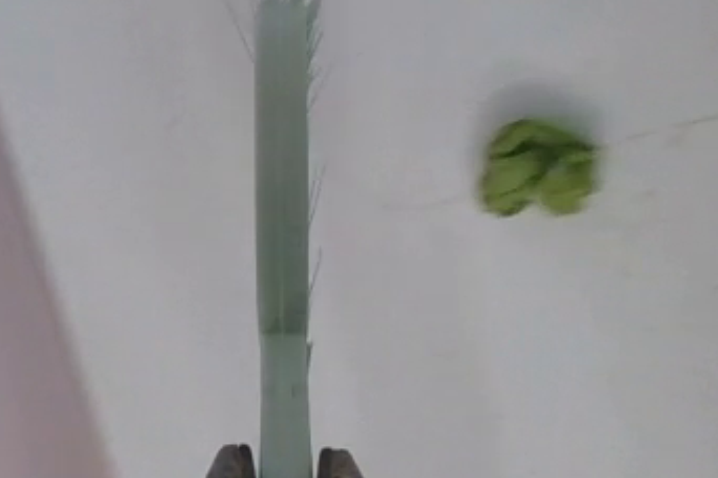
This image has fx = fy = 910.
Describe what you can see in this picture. A crumpled green object lies on a pale surface toward the upper right. A long, flat, greenish-grey strip with thin bristles along one edge extends up from the bottom, where two dark tips sit on either side of it. A pinkish area shows along the lower left edge.
What depth would a depth sensor at the camera report for the crumpled green paper scrap at 534,168? [centimetres] Digits only. 30.5
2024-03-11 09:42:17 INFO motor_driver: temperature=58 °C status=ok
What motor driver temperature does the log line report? The log line reports a motor driver temperature of 58 °C.
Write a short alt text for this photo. A crumpled green object on a pale surface beside a long greenish-grey strip with bristles.
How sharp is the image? Rather soft and blurry.
